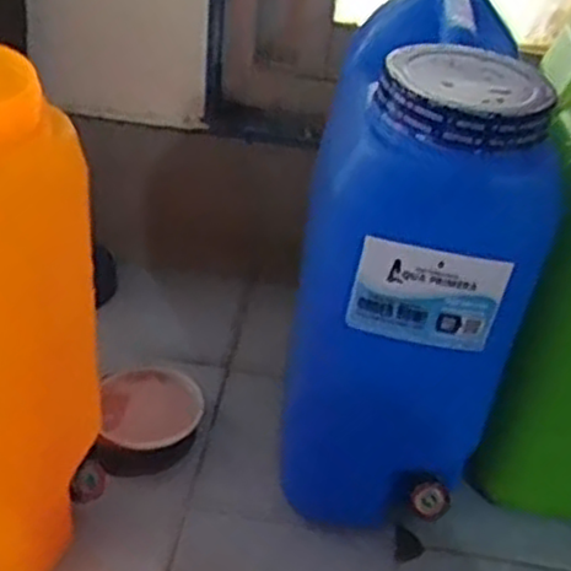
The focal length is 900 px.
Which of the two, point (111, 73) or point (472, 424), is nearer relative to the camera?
point (472, 424)

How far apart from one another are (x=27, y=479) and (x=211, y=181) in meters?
0.496

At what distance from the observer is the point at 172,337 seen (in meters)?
1.049

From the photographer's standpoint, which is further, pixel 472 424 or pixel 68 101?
pixel 68 101

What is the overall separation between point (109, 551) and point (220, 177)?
44.5cm

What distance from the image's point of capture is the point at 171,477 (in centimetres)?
84.9

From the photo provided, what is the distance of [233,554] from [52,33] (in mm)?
587

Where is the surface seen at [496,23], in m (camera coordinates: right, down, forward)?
(0.182, -0.225, 0.782)

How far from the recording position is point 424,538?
808 mm

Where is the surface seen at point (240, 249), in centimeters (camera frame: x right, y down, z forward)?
(-5.4, -4.2, 108.1)

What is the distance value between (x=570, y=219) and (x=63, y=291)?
397 millimetres

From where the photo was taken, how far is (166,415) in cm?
86.7

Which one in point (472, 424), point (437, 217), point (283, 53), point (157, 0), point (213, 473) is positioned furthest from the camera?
point (283, 53)

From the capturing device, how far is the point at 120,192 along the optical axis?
108.3 cm

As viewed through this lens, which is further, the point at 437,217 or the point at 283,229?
the point at 283,229

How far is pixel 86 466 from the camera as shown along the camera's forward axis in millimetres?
777

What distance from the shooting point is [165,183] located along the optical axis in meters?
1.068

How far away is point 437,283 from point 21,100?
0.297 meters

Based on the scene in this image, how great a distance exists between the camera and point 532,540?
809 mm

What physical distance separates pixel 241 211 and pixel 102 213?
0.573 ft

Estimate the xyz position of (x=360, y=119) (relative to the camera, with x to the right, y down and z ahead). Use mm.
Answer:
(52, -114, 625)

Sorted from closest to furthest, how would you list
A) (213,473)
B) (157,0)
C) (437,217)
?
(437,217)
(213,473)
(157,0)

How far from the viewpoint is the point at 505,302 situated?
2.162ft
